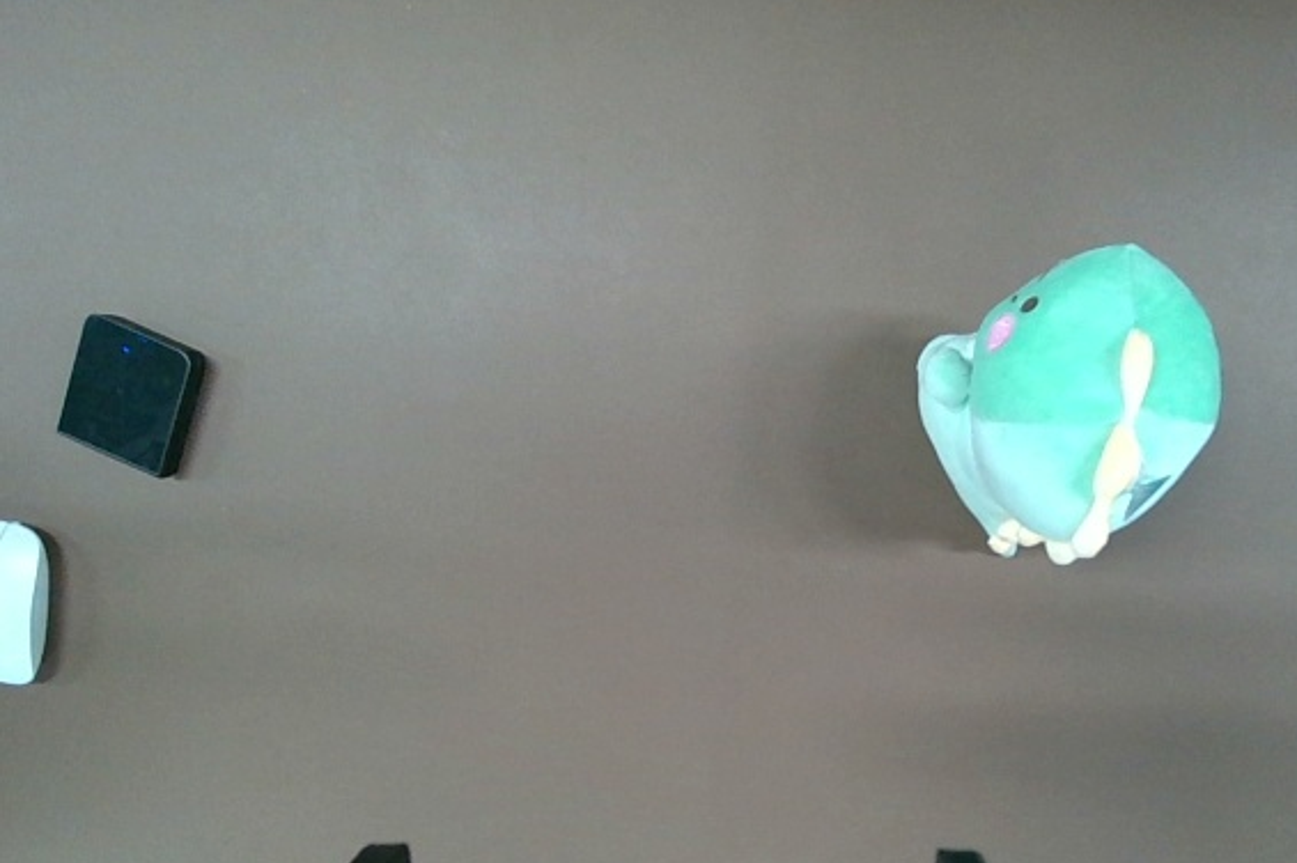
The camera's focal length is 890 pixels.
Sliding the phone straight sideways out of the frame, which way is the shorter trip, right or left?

left

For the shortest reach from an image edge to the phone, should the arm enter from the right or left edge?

left

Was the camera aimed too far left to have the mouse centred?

no

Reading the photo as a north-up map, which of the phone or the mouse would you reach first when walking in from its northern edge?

the phone

